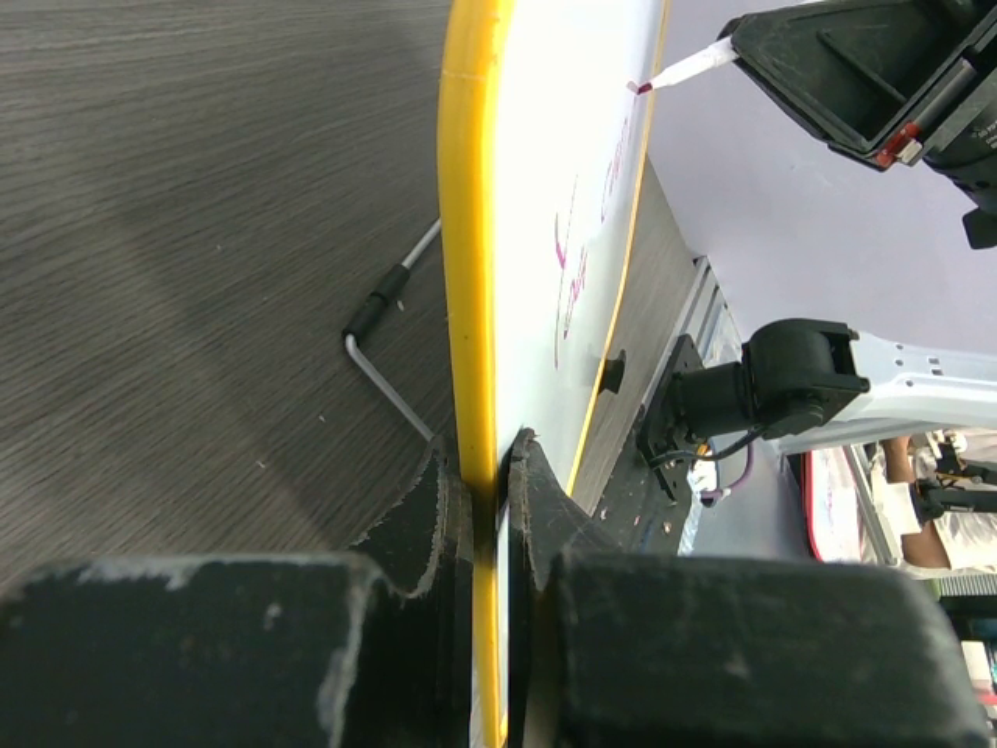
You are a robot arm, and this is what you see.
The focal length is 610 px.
Question: Is the whiteboard near <572, 116> still farther away than 3.1 inches along the line the tool tip is pointing?
1: No
2: Yes
Answer: 1

Question: Where's the whiteboard near <572, 116> relative to the claw, left or right?
1: left
2: right
Answer: 2

